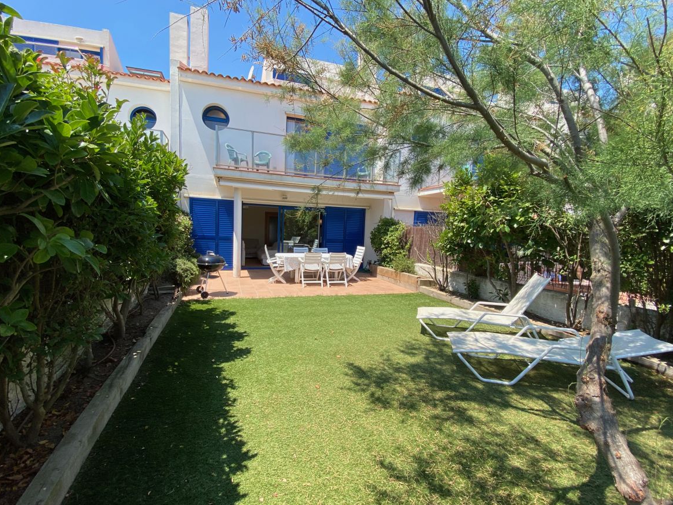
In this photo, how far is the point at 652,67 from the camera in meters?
1.72

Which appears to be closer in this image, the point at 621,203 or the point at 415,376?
the point at 621,203

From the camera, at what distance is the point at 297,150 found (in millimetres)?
4911

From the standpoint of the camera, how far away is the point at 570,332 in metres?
4.77

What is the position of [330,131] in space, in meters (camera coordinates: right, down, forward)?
(-0.10, -1.62, 4.26)

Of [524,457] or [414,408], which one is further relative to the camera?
[414,408]

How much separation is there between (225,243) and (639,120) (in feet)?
37.1

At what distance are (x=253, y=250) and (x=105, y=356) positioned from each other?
12308 millimetres

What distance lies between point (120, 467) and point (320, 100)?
4.14 meters

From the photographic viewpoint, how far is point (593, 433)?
155 centimetres

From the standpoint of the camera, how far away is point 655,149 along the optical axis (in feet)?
5.18

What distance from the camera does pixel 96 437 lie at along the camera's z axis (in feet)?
8.02

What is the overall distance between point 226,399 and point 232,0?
3333mm

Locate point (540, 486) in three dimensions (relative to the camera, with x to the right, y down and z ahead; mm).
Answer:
(1444, 1663, 2330)

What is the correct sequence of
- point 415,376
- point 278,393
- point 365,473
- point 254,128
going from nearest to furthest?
point 365,473
point 278,393
point 415,376
point 254,128

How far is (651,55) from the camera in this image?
1.83 meters

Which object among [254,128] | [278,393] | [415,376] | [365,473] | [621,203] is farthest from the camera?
[254,128]

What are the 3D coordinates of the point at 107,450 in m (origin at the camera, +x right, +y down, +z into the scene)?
(-1.77, 1.53, 2.35)

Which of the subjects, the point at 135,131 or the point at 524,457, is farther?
the point at 135,131

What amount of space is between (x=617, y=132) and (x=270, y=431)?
327 centimetres

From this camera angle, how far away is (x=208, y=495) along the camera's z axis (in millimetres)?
2041

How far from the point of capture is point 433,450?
2.63 metres

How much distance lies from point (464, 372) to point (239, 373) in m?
2.83
